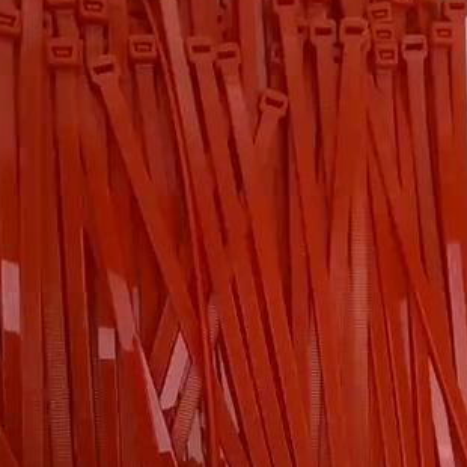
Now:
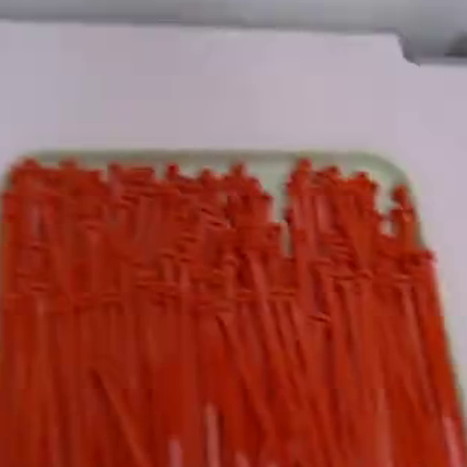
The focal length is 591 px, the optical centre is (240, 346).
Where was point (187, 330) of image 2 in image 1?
[34, 100]
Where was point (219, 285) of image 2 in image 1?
[96, 21]
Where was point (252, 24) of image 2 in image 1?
out of view
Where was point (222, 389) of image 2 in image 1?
[94, 210]
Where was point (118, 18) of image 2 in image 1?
out of view
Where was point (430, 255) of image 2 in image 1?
[462, 4]
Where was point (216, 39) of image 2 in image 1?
out of view
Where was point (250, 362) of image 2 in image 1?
[148, 166]
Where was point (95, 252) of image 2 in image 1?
out of view
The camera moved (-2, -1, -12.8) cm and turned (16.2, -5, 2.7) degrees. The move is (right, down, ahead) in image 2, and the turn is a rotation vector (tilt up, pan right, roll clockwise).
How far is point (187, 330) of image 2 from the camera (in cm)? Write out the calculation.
Same point in image 1: (34, 100)
Lens distortion: small
Without the rotation = (34, 100) rotated by (-16.2, 5, -2.7) degrees = (96, 291)
Parallax in x = 96 − 187 = -91 px
Pixels from centre = 96 − 240 = -144 px
Depth = (focal length × move right − pixels from centre × move ahead) ÷ parallax = (591 × (-2) − (-144) × (-12.8)) ÷ (-91) = (-1182 − 1843.2) ÷ (-91) = -3025.2 ÷ (-91) = 33.2 cm
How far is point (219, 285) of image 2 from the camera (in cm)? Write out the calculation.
Same point in image 1: (96, 21)
Lens distortion: small
Without the rotation = (96, 21) rotated by (-16.2, 5, -2.7) degrees = (152, 222)
Parallax in x = 152 − 219 = -67 px
Pixels from centre = 152 − 240 = -88 px
Depth = (focal length × move right − pixels from centre × move ahead) ÷ parallax = (591 × (-2) − (-88) × (-12.8)) ÷ (-67) = (-1182 − 1126.4) ÷ (-67) = -2308.4 ÷ (-67) = 34.5 cm
